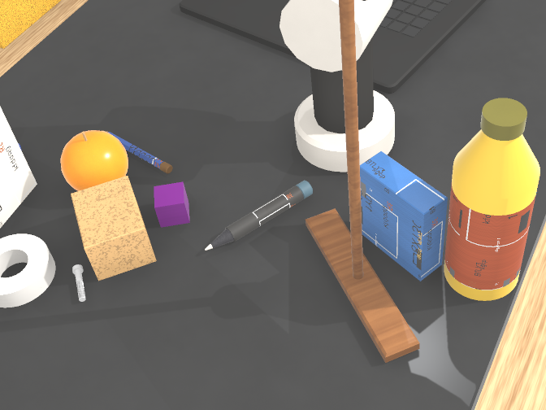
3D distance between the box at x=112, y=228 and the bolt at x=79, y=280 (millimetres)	59
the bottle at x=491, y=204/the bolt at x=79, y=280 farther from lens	bolt
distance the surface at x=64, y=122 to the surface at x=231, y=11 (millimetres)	247
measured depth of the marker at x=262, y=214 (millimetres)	705
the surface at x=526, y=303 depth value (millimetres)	1488
